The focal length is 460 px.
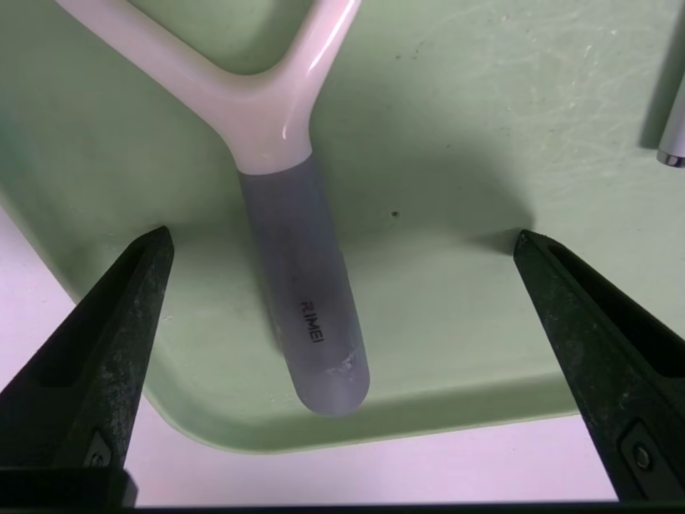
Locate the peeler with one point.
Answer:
(282, 179)

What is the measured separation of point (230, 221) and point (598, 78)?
9.1cm

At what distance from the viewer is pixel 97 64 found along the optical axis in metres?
0.094

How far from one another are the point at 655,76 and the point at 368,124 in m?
0.063

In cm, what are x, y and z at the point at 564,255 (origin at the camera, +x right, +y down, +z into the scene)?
(5.1, 0.0, 10.9)

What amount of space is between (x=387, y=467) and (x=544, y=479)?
0.245ft

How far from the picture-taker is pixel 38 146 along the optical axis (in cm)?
10.3

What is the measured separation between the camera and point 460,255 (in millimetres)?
131

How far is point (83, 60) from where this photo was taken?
0.093m

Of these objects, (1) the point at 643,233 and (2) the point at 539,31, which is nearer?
(2) the point at 539,31

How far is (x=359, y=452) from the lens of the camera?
19.6 cm

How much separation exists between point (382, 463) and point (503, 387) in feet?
0.225

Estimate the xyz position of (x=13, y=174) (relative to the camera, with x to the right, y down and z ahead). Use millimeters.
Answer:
(-81, -20, 107)

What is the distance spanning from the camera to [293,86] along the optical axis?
9.0 centimetres

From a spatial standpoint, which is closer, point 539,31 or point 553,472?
point 539,31

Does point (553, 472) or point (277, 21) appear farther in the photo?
point (553, 472)

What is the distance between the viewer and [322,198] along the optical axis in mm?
106

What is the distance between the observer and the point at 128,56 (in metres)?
0.089
